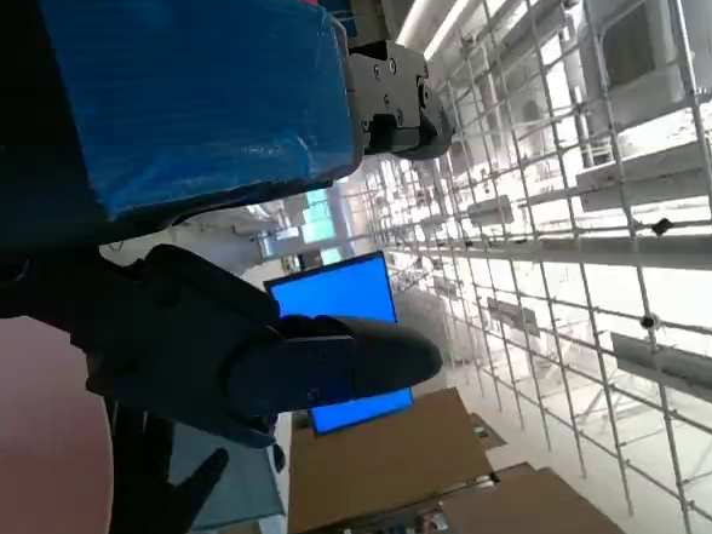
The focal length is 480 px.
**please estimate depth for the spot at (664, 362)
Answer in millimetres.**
3168 millimetres

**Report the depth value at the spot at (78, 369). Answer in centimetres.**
33.1 centimetres

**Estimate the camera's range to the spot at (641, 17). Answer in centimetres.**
275.6 centimetres

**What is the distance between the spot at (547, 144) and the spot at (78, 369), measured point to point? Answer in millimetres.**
4109 millimetres

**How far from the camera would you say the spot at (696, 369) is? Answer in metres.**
2.923 metres

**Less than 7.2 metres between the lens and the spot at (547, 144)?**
yes

